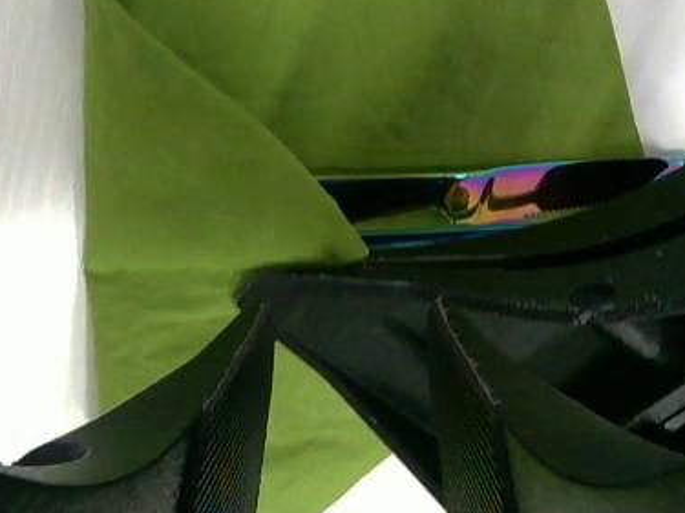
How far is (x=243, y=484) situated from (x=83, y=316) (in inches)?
3.42

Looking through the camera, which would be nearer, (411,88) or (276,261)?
(276,261)

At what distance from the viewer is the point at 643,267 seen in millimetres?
143

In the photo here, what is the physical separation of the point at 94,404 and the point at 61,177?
66 mm

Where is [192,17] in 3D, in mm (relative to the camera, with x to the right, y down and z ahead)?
(-33, -52, 156)

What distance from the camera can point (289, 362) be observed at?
0.220 m

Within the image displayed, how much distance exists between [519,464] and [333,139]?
13.2 centimetres

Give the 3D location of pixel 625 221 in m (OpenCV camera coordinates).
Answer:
(0.063, -0.008, 0.158)

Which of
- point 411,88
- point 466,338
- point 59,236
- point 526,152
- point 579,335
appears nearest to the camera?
point 466,338

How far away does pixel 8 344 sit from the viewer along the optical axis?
6.82 inches

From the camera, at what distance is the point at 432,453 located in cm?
17.4

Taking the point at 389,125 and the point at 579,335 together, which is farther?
the point at 389,125

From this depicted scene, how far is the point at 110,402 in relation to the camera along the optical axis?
19.4 centimetres

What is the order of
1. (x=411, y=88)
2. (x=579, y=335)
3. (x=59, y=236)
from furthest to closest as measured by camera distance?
(x=411, y=88), (x=59, y=236), (x=579, y=335)

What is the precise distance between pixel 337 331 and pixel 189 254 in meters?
0.039

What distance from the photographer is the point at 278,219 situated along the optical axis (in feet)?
0.552

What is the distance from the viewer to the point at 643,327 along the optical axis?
0.454 ft

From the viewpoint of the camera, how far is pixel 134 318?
0.603 ft

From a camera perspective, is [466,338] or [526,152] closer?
[466,338]

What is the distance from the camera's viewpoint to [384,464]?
0.881 feet

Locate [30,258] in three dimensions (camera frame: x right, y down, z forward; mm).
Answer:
(-71, 0, 165)

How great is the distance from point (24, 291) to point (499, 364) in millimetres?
115
